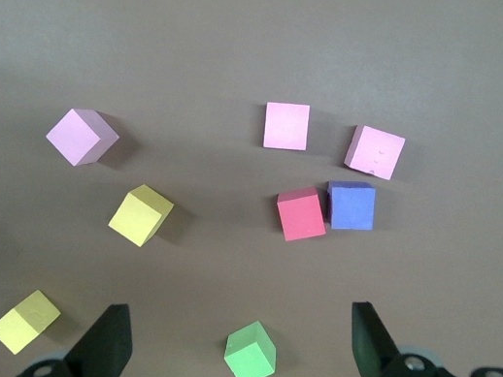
Question: Gripper should approach the pink block at (374,152). Up or down in the image?
Answer: Up.

Question: Which way in the frame, right or left, does the pink block at (374,152) need to be nudged to align with the gripper?
Answer: Left.

Question: Quick one: in the image, is the yellow block at (143,210) right of the pink block at (374,152) or left of it?
Answer: Left.

Question: Which way along the left-right axis of the frame is the pink cube at (298,205) from the hand?
Answer: Right.

Question: Which vertical direction in the image is the pink block at (374,152) from the yellow block at (143,210)? Answer up or down.
Answer: Up.

